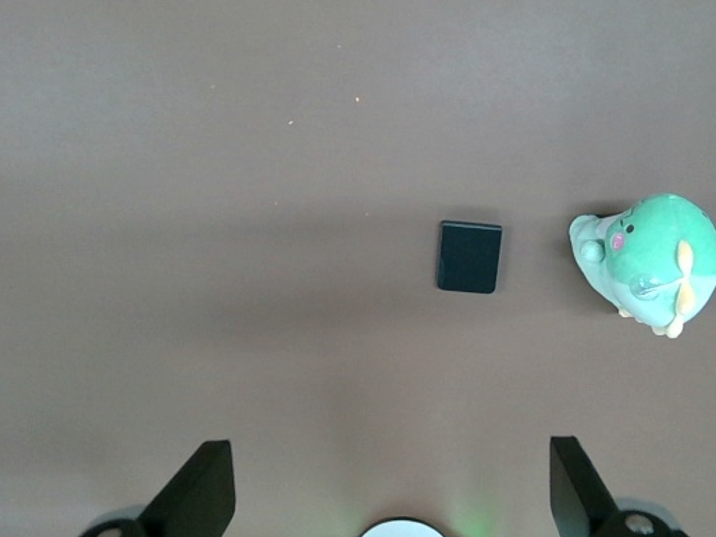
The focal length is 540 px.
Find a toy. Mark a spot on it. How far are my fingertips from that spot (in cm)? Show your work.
Where the fingertips would meet: pixel (392, 448), depth ≈ 16.4 cm
Toy: pixel (654, 258), depth ≈ 47.1 cm
Forward = object depth − fingertip depth = 47.1 − 16.4 = 30.7 cm
Right of the fingertips ≈ 21.0 cm
Down from the fingertips ≈ -5.5 cm
Distance = √(forward² + right² + down²) = √(30.7² + 21.0² + (-5.5)²) = 37.6 cm
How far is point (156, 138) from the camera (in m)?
0.635
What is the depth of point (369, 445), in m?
0.717
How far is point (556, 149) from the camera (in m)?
0.619
